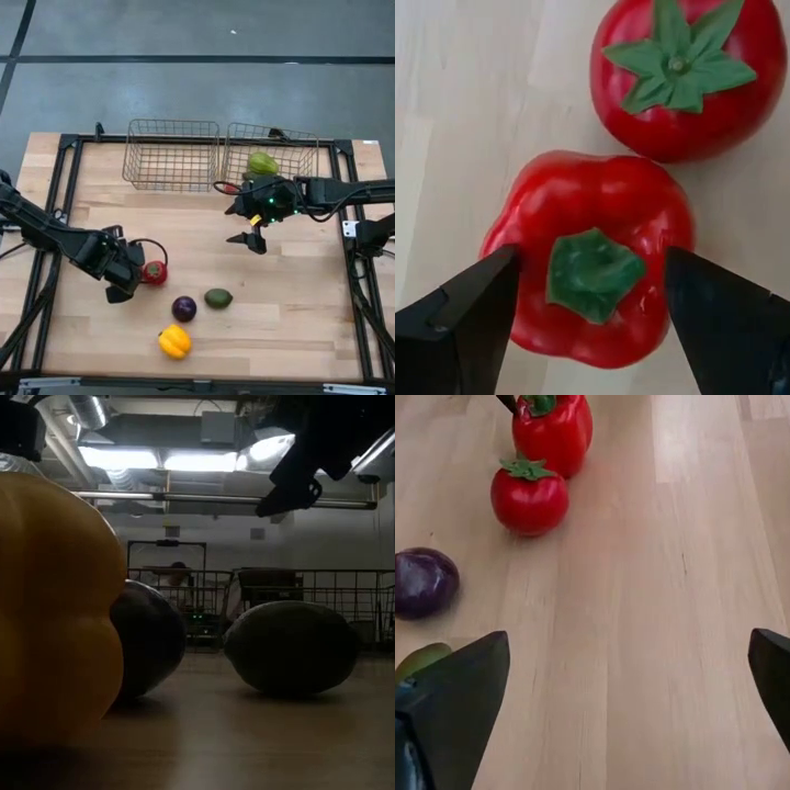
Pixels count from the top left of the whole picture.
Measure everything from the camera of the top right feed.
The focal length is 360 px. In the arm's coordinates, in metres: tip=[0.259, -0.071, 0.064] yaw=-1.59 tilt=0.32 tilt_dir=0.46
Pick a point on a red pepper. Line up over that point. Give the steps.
Red pepper: at (590, 255)
Where the gripper would land: (581, 263)
Gap right in the picture ≈ 0.004 m
Gap up in the picture ≈ 0.004 m
Picture right, in the arm's axes = (cos(yaw), sin(yaw)) = (cos(-1.59), sin(-1.59)) = (-0.019, -1.000)
Picture up, in the arm's axes = (-sin(yaw), cos(yaw)) = (1.000, -0.019)
Move = gap right × picture right + gap up × picture up = 0.004 × (-0.019, -1.000) + 0.004 × (1.000, -0.019) = (0.004, -0.004) m
New position = tip + move = (0.259, -0.071) + (0.004, -0.004) = (0.263, -0.075) m
Length of the move = √(0.004² + (-0.004)²) = 0.006 m
Lined up before moving (within 0.02 m)? 0.006 < 0.02, so yes
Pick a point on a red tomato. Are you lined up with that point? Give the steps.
Red tomato: at (689, 71)
Where the gripper would land: (581, 263)
Gap right in the picture ≈ 0.032 m
Gap up in the picture ≈ 0.057 m
Picture right, in the arm's axes = (cos(yaw), sin(yaw)) = (cos(-1.59), sin(-1.59)) = (-0.019, -1.000)
Picture up, in the arm's axes = (-sin(yaw), cos(yaw)) = (1.000, -0.019)
Move = gap right × picture right + gap up × picture up = 0.032 × (-0.019, -1.000) + 0.057 × (1.000, -0.019) = (0.056, -0.033) m
New position = tip + move = (0.259, -0.071) + (0.056, -0.033) = (0.315, -0.104) m
Length of the move = √(0.056² + (-0.033)²) = 0.065 m
Lined up (within 0.02 m)? 0.065 ≥ 0.02, so no
